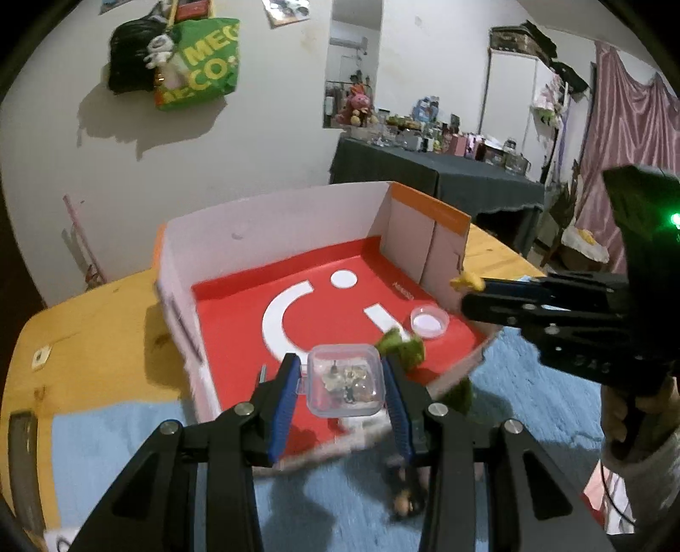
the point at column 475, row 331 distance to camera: 249 mm
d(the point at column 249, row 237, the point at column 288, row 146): 1013 mm
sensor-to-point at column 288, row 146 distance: 1055 mm
